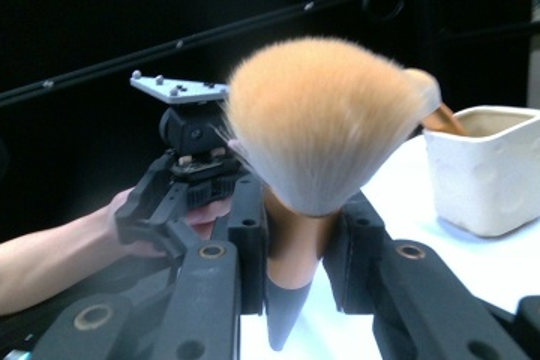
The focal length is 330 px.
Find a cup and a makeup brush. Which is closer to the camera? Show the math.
Cup: at (486, 162), depth ~ 28.7 cm
Makeup brush: at (327, 105), depth ~ 5.5 cm
Depths: 5.5 < 28.7
Closer: makeup brush
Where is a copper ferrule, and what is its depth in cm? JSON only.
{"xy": [285, 269], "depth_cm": 9.7}
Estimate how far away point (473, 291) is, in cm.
27.1
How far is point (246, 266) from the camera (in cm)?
7.6
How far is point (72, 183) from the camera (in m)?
1.259
